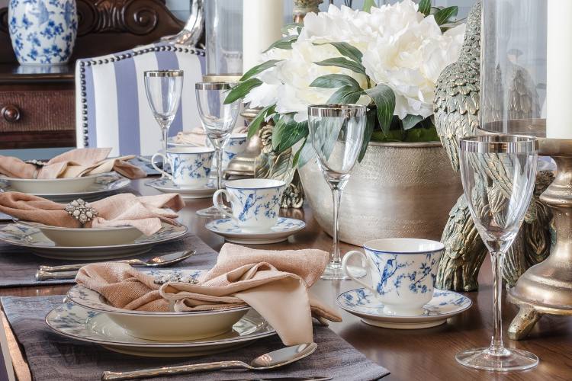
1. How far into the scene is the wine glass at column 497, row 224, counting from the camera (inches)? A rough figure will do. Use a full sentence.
Seen from the camera, the wine glass at column 497, row 224 lies at a depth of 56 inches.
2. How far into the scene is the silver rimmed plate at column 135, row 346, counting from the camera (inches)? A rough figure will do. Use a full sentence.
Seen from the camera, the silver rimmed plate at column 135, row 346 lies at a depth of 57 inches.
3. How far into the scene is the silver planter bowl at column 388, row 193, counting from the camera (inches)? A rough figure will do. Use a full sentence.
Seen from the camera, the silver planter bowl at column 388, row 193 lies at a depth of 75 inches.
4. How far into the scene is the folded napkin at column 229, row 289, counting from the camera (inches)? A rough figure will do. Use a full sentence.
Seen from the camera, the folded napkin at column 229, row 289 lies at a depth of 58 inches.
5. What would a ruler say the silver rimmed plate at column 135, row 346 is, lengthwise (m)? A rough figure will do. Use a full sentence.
The maximum extent of the silver rimmed plate at column 135, row 346 is roughly 0.24 meters.
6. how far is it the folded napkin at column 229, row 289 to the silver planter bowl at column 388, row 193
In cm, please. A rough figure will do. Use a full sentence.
The distance from the folded napkin at column 229, row 289 to the silver planter bowl at column 388, row 193 is 48 centimeters.
